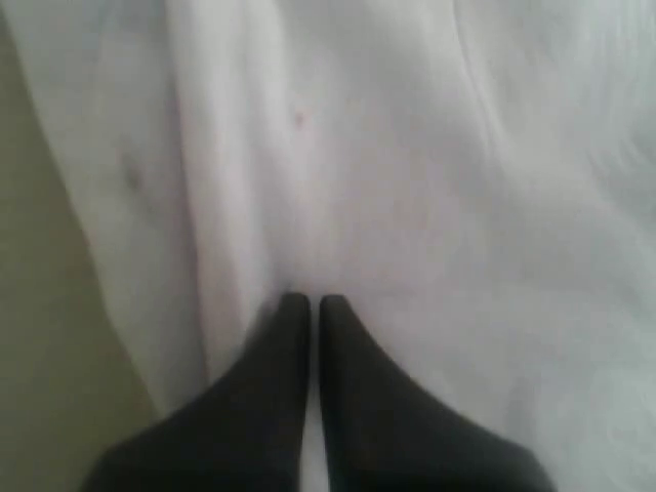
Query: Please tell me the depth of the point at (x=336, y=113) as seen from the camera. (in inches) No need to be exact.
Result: Around 6 inches
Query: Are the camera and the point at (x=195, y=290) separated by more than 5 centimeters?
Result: Yep
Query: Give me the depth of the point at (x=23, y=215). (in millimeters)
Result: Around 102 millimeters
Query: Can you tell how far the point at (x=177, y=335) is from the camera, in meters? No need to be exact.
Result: Around 0.12 meters
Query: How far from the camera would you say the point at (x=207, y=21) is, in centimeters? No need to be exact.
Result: Around 12 centimeters
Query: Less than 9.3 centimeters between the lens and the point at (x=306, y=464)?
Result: Nope
